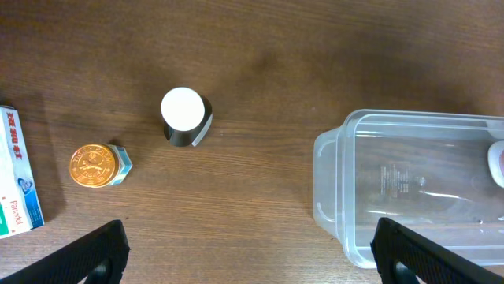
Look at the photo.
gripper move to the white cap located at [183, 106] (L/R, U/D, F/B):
2 in to the left, 1 in up, 4 in forward
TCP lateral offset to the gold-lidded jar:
5 in to the left
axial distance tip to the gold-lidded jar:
5 in
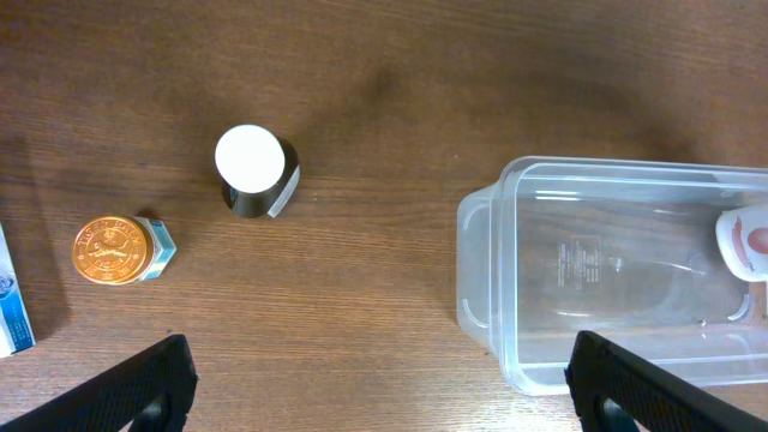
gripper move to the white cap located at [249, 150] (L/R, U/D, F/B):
2 in to the left, 1 in up, 4 in forward
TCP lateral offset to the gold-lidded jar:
6 in to the left
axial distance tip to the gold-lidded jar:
5 in
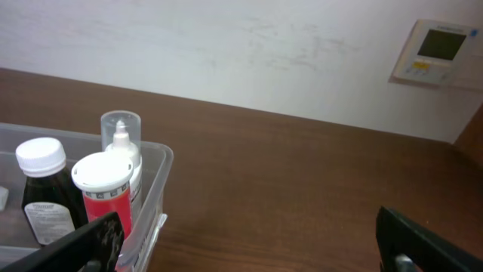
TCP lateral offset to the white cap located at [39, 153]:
6 in to the left
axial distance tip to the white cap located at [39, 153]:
4 in
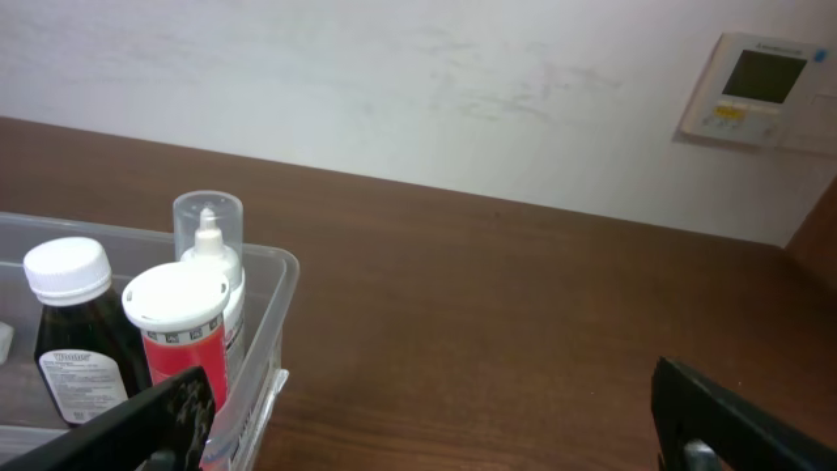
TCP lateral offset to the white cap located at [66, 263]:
6 in to the left
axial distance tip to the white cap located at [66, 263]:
4 in
